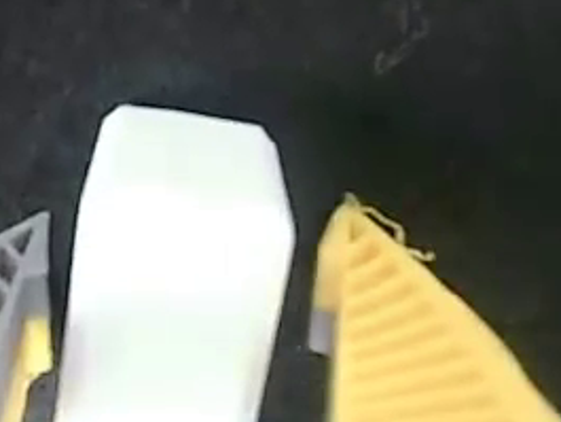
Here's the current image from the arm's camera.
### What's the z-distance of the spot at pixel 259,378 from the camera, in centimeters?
11.2 centimeters.

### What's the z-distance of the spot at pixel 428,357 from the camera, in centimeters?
10.7 centimeters.

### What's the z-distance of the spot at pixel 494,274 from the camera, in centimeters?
13.1 centimeters.

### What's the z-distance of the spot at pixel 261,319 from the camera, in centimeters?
10.7 centimeters.

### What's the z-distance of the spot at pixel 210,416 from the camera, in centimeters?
11.1 centimeters.

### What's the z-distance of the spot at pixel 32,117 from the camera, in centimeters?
11.6 centimeters.

